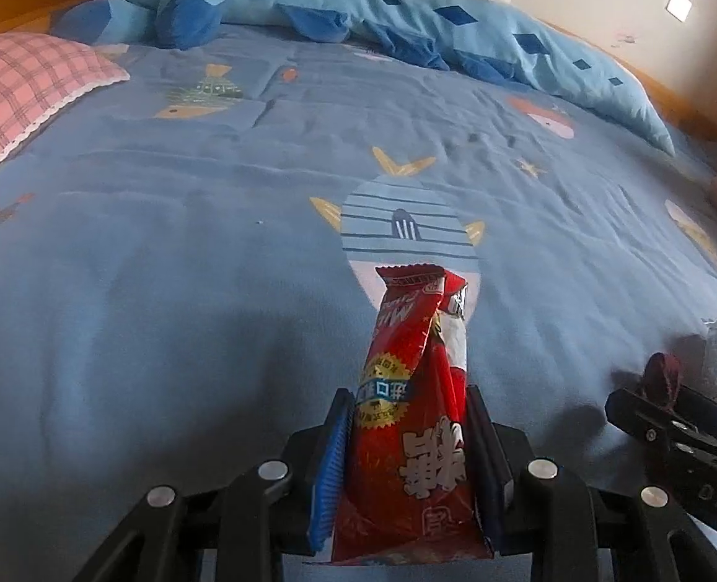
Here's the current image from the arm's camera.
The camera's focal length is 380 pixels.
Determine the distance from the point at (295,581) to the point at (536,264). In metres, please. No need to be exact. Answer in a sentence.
As the crow flies, the point at (295,581) to the point at (536,264) is 0.24 metres.

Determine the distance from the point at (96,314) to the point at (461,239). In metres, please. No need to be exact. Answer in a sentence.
As the crow flies, the point at (96,314) to the point at (461,239) is 0.22 metres.

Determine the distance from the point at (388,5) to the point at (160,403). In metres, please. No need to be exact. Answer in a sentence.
As the crow flies, the point at (388,5) to the point at (160,403) is 0.78 metres.

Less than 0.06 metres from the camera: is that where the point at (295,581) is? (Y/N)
N

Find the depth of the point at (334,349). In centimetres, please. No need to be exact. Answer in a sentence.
Seen from the camera, the point at (334,349) lies at a depth of 16 centimetres.

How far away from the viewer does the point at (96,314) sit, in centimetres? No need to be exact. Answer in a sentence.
The point at (96,314) lies at roughly 15 centimetres from the camera.

